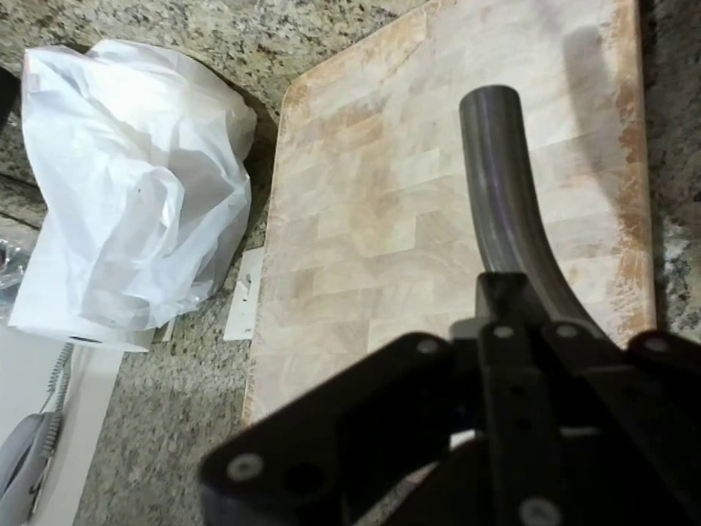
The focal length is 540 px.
How long do you think the white bag at (140, 125) is? Roughly is fine.
Answer:
31cm
How far is the wooden cutting board at (371, 260) from where the picture was taken? Roughly is fine.
Answer:
43cm
How far from the camera would you say the white bag at (140, 125) is? Roughly is fine.
Answer:
56cm
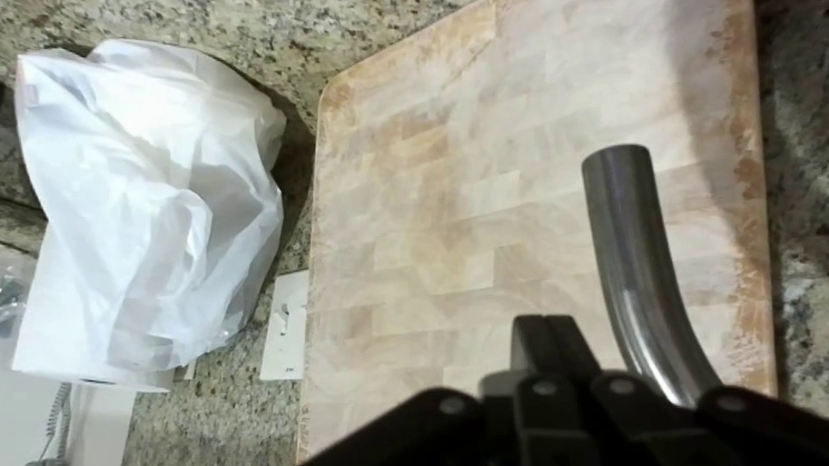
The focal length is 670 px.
How far is the white bag at (149, 130) from where the picture was taken? Roughly is fine.
Answer:
58cm
How far from the camera would you say the wooden cutting board at (597, 59) is? Roughly is fine.
Answer:
40cm
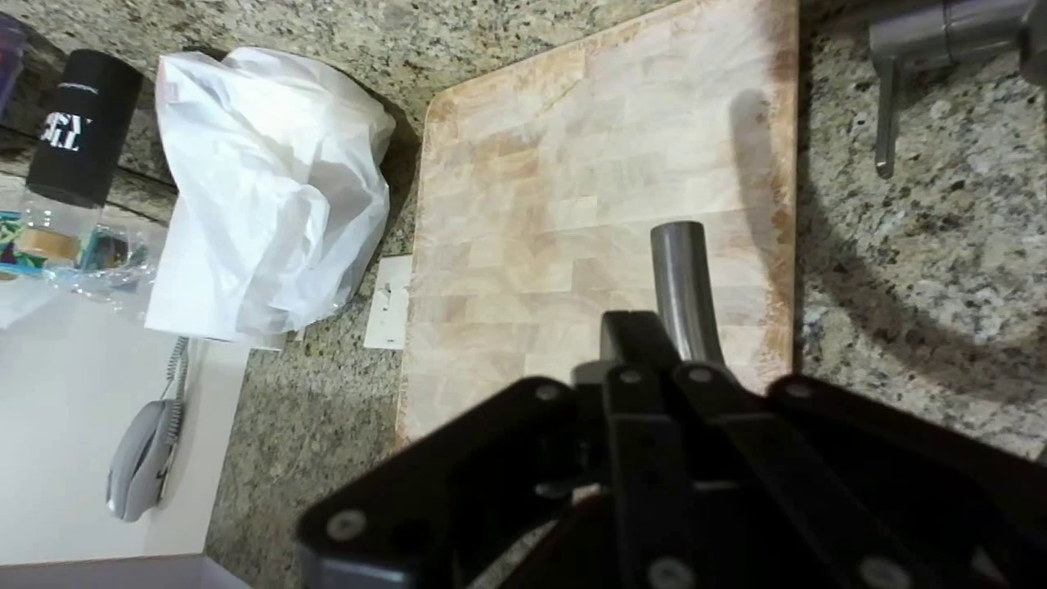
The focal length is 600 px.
How far is the wooden cutting board at (623, 136) from where the picture was taken? Roughly is fine.
Answer:
46cm
How far from the camera would you say the white bag at (274, 129) is? Roughly is fine.
Answer:
60cm
